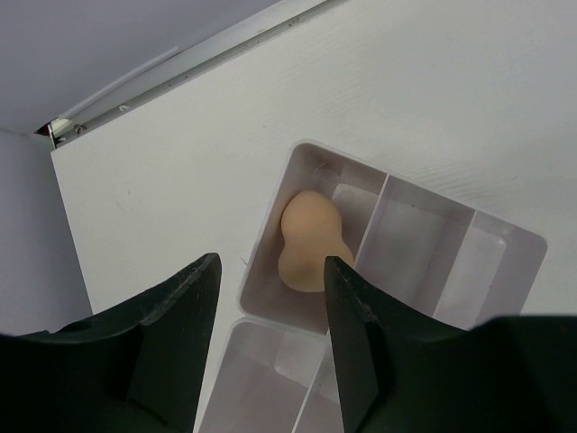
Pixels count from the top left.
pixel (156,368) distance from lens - 3 inches.
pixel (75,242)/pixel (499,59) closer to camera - Pixel (499,59).
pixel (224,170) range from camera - 13 inches.
